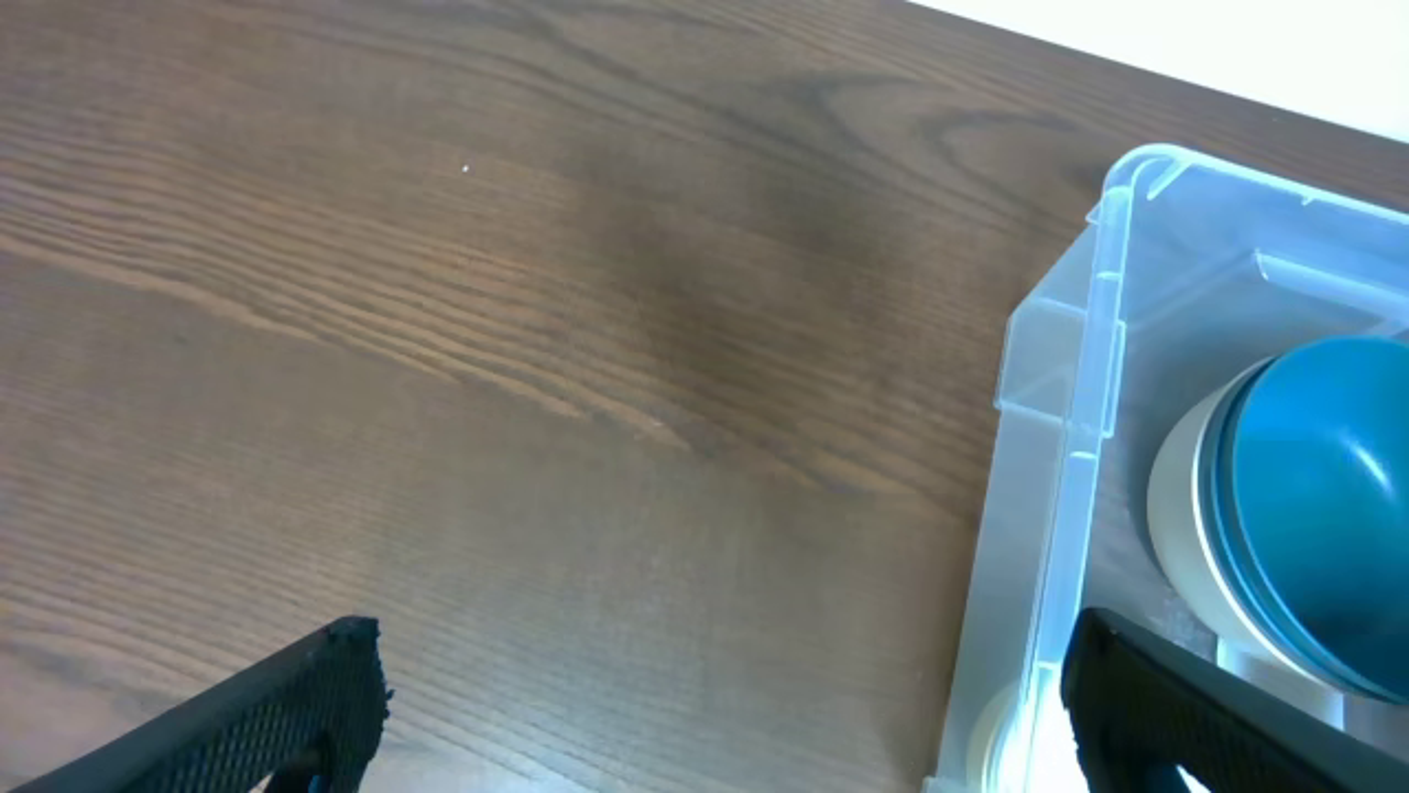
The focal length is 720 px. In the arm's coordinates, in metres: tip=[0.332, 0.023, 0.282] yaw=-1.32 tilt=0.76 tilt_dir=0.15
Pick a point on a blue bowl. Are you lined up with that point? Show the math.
Blue bowl: at (1308, 494)
Spot straight below the gripper: (652, 625)
Offset right in the image ≈ 0.347 m
Offset up in the image ≈ 0.069 m
Image right, in the arm's axes = (cos(yaw), sin(yaw)) = (cos(-1.32), sin(-1.32)) = (0.248, -0.969)
Image up, in the arm's axes = (-sin(yaw), cos(yaw)) = (0.969, 0.248)
Move = offset right × image right + offset up × image up = 0.347 × (0.248, -0.969) + 0.069 × (0.969, 0.248) = (0.153, -0.319) m
Goal = tip + move = (0.332, 0.023) + (0.153, -0.319) = (0.485, -0.296) m
Length of the move = √(0.153² + (-0.319)²) = 0.354 m
Lined up (within 0.02 m)? 0.354 ≥ 0.02, so no
